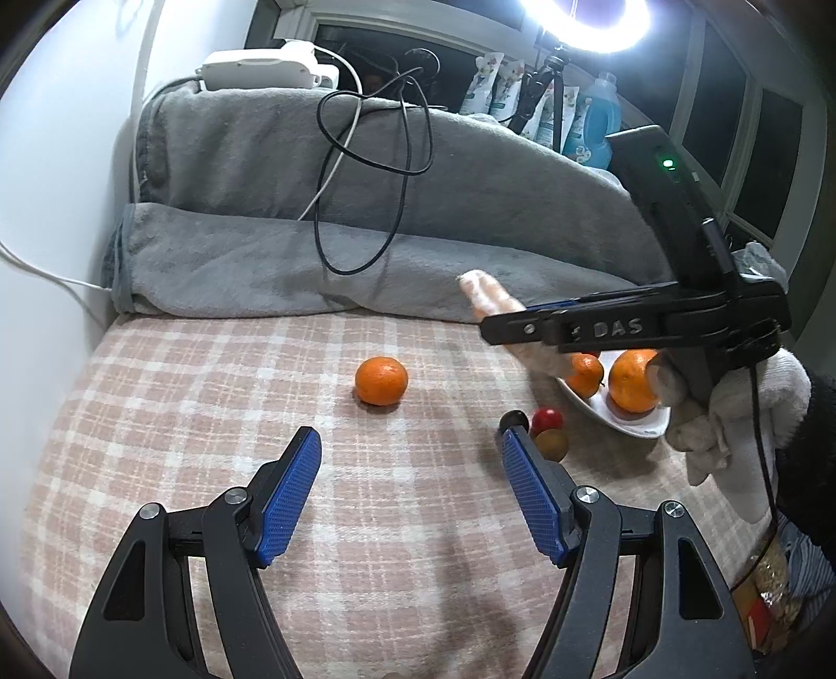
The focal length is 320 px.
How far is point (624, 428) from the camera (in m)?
0.22
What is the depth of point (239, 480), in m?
0.15
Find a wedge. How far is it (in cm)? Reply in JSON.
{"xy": [484, 290], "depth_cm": 20.9}
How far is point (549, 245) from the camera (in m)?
0.35
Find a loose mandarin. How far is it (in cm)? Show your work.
Location: (382, 380)
Edges: (355, 379), (408, 384)
Apparent size = sqrt((408 - 355)^2 + (384 - 379)^2) = 53 px
Real size ≈ 3.6 cm
Depth = focal length * real size / apparent size = 320 * 3.6 / 53 = 21.7 cm
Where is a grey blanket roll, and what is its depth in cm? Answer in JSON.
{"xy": [293, 272], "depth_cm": 26.2}
